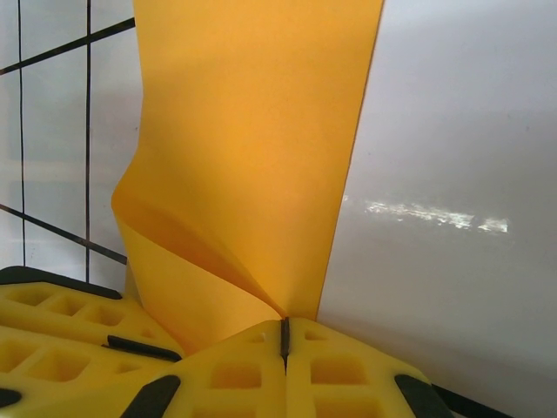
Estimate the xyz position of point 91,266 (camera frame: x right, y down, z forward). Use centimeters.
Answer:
(-9.5, 2.7, 17.4)

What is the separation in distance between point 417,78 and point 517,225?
0.116ft

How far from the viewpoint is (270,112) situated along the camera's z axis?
0.10 metres

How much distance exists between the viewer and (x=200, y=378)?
0.06 m

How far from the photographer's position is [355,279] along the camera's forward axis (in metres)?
0.08

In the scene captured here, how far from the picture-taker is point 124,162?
0.15 m

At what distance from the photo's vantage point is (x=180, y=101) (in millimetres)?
118

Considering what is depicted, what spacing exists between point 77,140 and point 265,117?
128 millimetres

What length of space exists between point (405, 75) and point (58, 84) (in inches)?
7.51

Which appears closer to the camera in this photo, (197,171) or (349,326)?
(349,326)

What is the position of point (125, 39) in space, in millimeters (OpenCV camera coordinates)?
(-64, -73, 143)

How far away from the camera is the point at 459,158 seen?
0.225ft

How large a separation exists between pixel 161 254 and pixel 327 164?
0.08m

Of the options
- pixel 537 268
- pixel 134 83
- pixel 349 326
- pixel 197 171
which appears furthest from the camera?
pixel 134 83

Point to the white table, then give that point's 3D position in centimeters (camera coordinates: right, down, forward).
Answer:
(452, 131), at (3.5, -1.7, 6.9)

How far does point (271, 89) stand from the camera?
9.5 cm

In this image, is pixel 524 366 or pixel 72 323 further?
pixel 72 323

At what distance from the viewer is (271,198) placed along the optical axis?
0.319 ft
